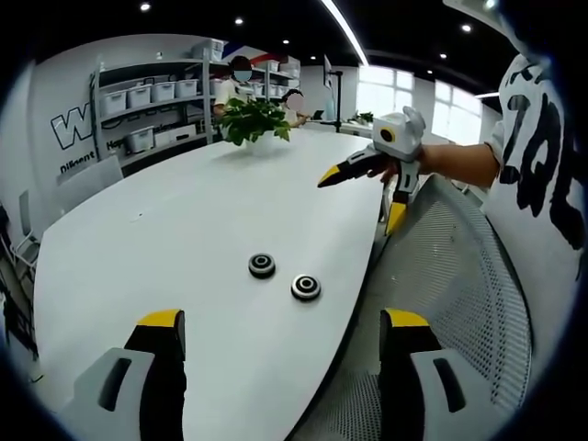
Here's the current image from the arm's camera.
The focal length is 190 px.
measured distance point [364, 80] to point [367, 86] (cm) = 20.4
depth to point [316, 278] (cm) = 27.8
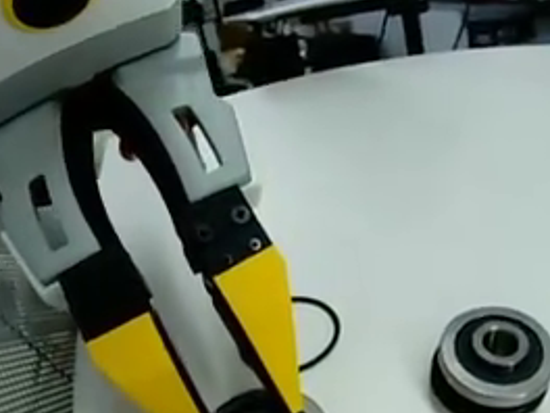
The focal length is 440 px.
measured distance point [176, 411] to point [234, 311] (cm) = 3.2
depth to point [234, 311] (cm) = 11.7
